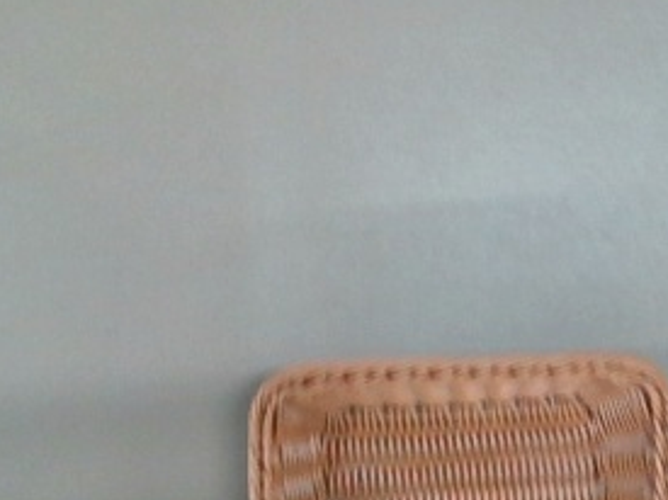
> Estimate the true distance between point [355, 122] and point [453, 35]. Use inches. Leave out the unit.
3.1
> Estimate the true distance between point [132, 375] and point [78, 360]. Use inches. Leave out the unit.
1.3
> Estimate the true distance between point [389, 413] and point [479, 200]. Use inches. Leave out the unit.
5.6
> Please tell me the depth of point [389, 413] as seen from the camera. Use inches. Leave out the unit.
22.8
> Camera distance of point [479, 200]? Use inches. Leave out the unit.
22.7
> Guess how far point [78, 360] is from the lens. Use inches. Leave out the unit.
23.5
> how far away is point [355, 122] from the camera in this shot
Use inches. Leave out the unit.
23.1
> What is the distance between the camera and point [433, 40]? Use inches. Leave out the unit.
22.9
